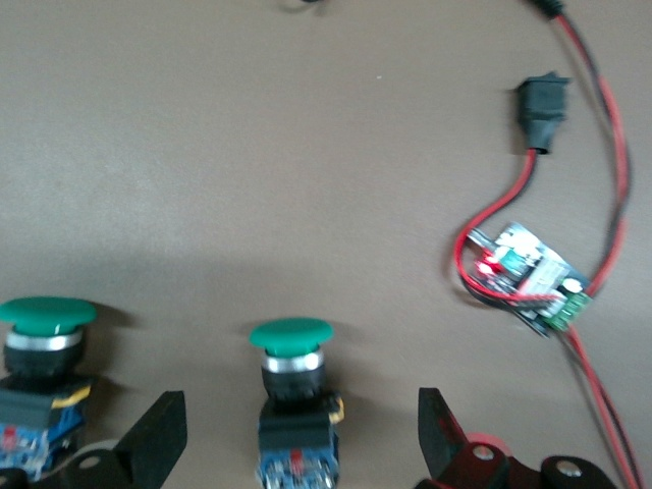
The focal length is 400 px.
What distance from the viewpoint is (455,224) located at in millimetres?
203

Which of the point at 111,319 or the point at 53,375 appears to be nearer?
the point at 53,375

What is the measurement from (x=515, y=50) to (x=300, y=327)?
182 millimetres

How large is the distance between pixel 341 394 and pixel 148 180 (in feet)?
0.491

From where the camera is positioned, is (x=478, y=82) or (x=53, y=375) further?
(x=478, y=82)

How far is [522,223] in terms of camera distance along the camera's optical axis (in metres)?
0.203

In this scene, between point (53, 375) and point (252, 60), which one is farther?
point (252, 60)

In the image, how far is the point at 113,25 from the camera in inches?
8.25

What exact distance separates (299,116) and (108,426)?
0.188 meters

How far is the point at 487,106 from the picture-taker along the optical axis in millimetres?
205

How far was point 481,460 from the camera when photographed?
10.1 cm

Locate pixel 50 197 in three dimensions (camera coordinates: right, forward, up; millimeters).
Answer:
(-147, 206, 27)

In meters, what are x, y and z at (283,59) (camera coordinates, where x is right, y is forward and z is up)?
(-0.024, 0.208, 0.100)

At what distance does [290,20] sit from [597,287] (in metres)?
0.212

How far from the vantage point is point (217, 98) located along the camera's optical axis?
0.207m

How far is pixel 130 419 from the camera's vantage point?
20.2 cm

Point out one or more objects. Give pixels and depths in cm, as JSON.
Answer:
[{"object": "green-capped button", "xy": [293, 402], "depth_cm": 18.0}]

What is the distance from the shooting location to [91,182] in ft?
0.677
